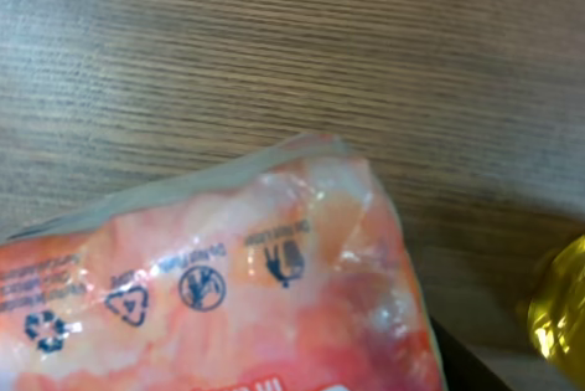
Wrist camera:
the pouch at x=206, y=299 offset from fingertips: 1 cm left; 3 cm up; 3 cm back.
